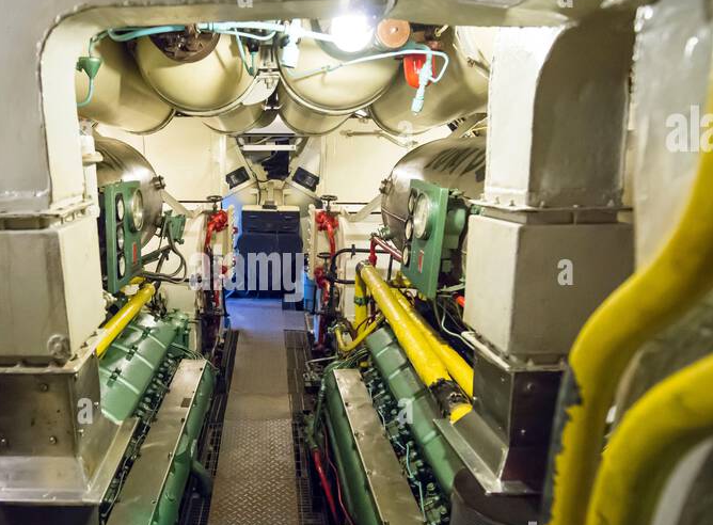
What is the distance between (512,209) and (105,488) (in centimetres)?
217

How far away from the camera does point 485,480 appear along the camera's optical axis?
2.58m

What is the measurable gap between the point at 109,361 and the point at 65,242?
8.37ft

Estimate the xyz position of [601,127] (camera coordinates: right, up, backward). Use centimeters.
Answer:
(91, 50, -253)

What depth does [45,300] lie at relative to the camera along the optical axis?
86.4 inches

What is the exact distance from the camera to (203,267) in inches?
330

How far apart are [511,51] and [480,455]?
174cm

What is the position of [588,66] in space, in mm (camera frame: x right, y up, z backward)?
(831, 714, -2456)

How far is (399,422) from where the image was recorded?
4.51 meters

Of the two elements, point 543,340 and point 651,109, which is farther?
point 543,340

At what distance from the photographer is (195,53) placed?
5485mm

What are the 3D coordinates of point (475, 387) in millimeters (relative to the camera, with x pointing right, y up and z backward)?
(560, -642, -2945)

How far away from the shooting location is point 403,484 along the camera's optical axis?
12.9 ft

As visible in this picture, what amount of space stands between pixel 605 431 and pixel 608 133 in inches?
68.7

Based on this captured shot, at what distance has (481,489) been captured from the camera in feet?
8.61

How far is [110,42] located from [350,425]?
4.35 metres

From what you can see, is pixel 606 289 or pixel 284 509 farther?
pixel 284 509

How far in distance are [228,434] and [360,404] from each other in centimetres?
179

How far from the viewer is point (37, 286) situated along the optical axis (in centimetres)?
217

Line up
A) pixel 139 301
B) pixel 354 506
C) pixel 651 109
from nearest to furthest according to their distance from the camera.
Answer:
pixel 651 109, pixel 354 506, pixel 139 301

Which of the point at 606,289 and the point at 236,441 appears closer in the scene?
the point at 606,289

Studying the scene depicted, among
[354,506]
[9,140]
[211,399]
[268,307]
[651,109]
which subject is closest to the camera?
[651,109]

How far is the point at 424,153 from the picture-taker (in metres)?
6.09
